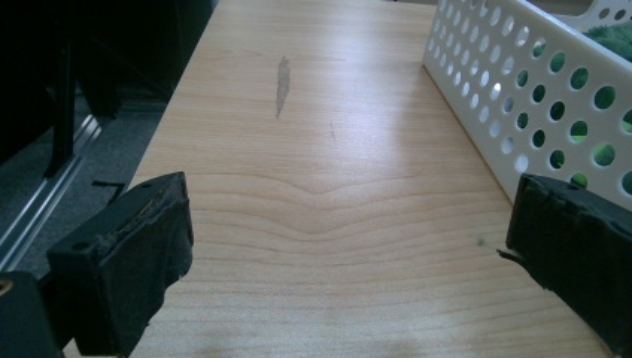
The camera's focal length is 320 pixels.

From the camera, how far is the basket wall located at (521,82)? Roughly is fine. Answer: Maybe 7 inches.
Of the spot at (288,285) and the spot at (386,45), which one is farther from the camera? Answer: The spot at (386,45) is the farther one.
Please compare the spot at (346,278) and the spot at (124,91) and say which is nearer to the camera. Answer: The spot at (346,278) is in front.
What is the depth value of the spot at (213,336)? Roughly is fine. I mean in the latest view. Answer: It's 4 inches away.
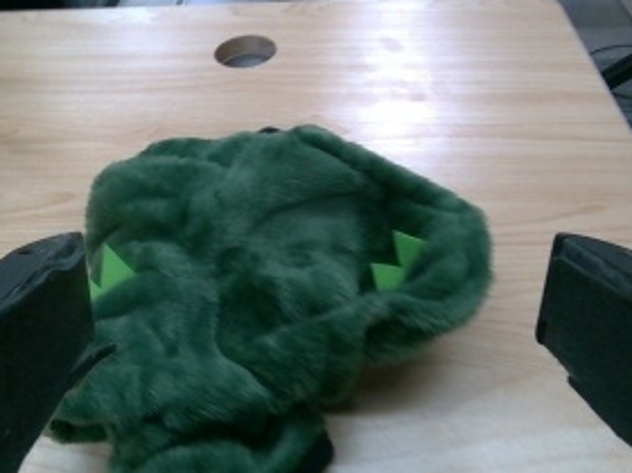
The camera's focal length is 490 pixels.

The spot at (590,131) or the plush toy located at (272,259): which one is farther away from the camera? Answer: It would be the spot at (590,131).
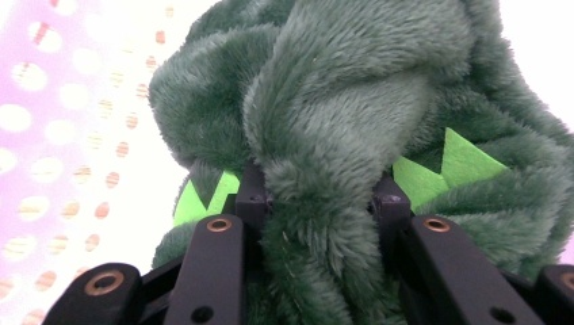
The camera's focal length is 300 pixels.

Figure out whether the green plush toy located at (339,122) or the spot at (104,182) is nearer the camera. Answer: The green plush toy located at (339,122) is closer to the camera.
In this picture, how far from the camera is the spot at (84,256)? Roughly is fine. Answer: 6 inches or so.
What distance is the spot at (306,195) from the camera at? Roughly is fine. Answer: I'd estimate 3 inches.
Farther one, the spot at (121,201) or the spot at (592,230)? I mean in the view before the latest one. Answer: The spot at (592,230), it's more distant.
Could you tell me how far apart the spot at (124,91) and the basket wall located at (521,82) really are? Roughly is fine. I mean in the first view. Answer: That's roughly 61 inches.
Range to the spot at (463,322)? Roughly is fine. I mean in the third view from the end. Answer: I'd estimate 5 inches.
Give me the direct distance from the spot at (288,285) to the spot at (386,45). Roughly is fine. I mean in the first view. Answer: Approximately 11 inches.
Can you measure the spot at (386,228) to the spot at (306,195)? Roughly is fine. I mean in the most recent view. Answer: Straight line: 1 inch.
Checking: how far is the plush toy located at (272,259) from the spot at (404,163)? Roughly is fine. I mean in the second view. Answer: Best guess: 5 inches.
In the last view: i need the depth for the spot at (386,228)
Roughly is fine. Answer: I'd say 3 inches.
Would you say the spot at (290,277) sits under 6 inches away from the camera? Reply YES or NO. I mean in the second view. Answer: NO
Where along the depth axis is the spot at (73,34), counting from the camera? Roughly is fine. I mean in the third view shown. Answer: It's roughly 8 inches from the lens.
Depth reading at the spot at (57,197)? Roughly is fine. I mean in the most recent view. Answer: 7 inches, roughly.
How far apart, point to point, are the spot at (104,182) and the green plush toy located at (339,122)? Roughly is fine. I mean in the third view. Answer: About 6 inches, straight-line.
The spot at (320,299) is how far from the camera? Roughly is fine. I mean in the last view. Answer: Somewhere near 3 inches.
